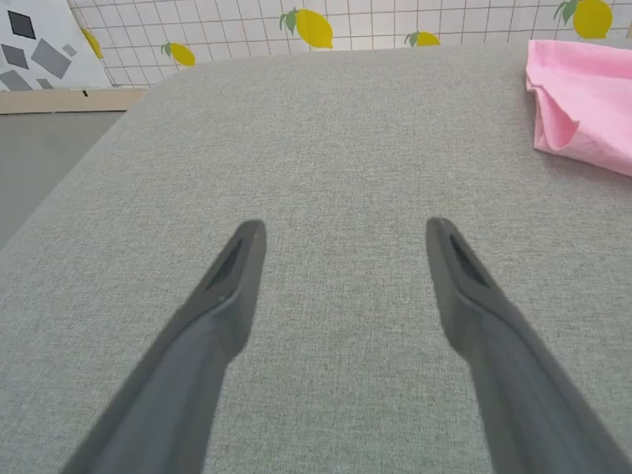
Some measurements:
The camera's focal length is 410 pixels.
the spot at pixel <280, 384> camera distance = 194 mm
straight-line distance the spot at pixel <461, 32> to the spot at pixel <620, 105> = 700 mm
the spot at pixel <620, 105> z distance from camera = 248 mm
more remote of the spot at pixel <82, 130> and the spot at pixel <461, 32> = the spot at pixel <82, 130>
